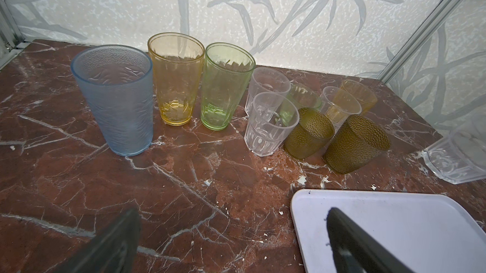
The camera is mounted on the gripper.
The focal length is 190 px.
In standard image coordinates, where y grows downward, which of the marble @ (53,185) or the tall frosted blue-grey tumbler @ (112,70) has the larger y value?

The marble

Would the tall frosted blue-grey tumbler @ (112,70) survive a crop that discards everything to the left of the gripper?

No

